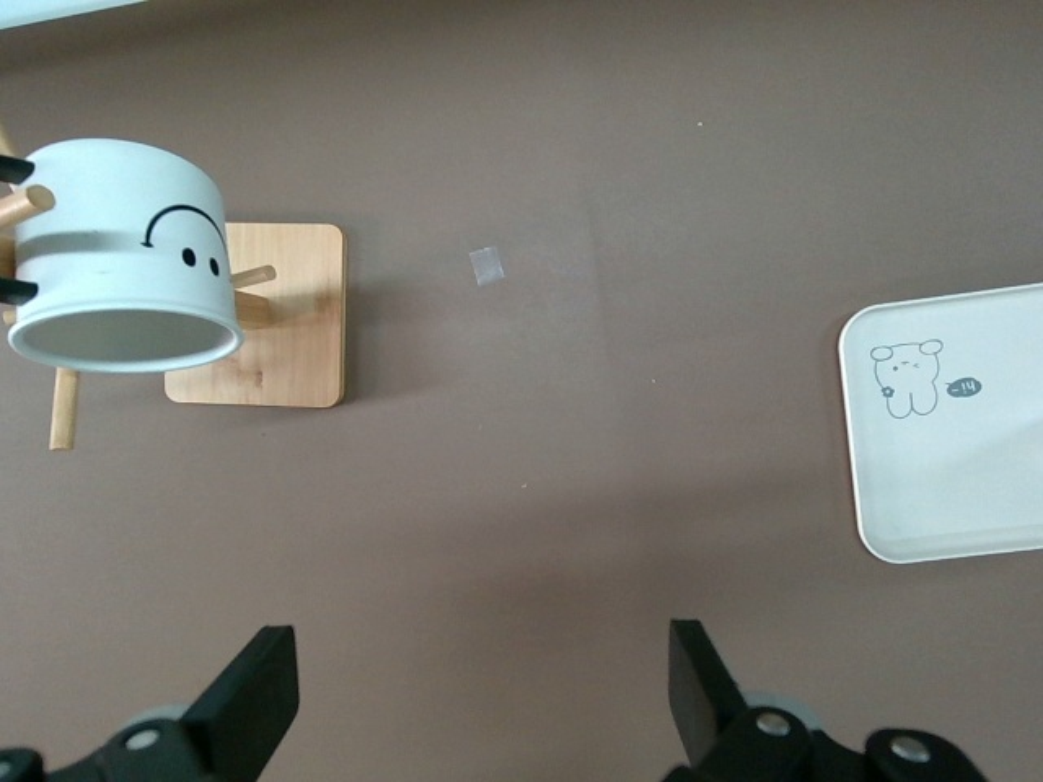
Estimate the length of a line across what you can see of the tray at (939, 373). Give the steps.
True size ≈ 21.9 cm
Edge pixels: (938, 298), (965, 556)
Size in the image = √((965 − 938)² + (556 − 298)²) = 259 px
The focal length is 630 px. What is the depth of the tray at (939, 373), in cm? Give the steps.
Distance from the camera = focal length × true size ÷ size in the image = 630 × 21.9 ÷ 259 = 53.3 cm
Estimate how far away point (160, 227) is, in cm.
28.1
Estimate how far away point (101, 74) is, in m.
0.56
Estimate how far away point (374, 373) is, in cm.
55.6
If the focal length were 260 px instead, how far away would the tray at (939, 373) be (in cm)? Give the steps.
Distance from the camera = focal length × true size ÷ size in the image = 260 × 21.9 ÷ 259 = 22.0 cm
